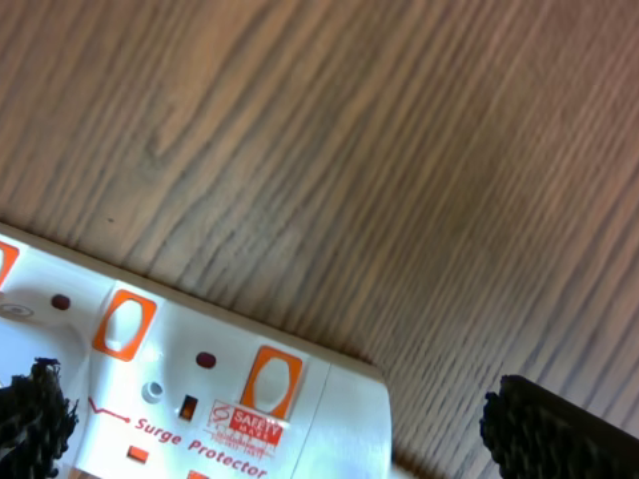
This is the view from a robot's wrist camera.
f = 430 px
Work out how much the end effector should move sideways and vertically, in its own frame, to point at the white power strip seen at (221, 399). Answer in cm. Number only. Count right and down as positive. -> [-2.2, 3.7]
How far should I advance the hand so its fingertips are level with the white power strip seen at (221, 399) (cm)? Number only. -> 3.5
